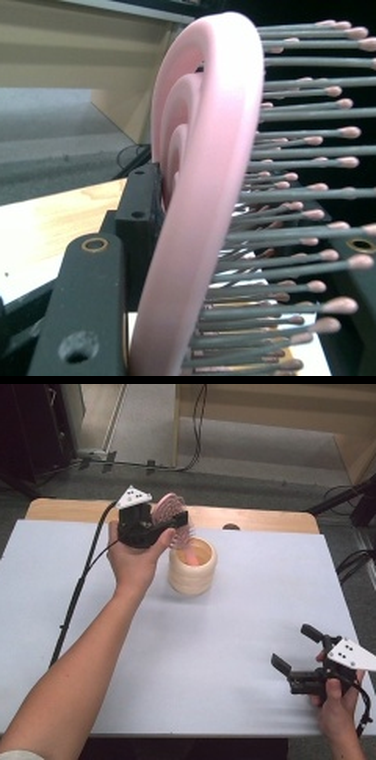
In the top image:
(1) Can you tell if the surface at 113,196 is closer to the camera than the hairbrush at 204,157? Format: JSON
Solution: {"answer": false}
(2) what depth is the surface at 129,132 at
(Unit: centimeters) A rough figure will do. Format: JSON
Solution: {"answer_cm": 194}
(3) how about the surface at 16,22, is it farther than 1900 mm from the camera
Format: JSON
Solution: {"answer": false}
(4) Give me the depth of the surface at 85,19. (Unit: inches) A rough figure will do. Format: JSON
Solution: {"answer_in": 53}
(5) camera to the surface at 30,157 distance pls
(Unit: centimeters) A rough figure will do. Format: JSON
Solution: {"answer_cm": 152}
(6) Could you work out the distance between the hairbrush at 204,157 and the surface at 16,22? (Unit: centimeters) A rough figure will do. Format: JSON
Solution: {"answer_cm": 144}
